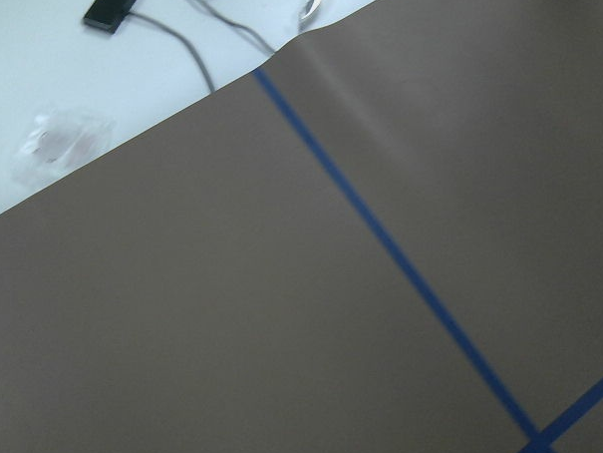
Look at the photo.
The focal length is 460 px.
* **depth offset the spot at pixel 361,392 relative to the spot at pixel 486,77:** -10.4 centimetres
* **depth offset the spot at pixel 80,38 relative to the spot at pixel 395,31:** 12.9 centimetres
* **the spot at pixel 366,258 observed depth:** 39.2 centimetres
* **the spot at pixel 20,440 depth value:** 34.3 centimetres
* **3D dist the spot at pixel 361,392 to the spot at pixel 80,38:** 56.6 centimetres
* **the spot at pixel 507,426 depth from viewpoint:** 34.6 centimetres
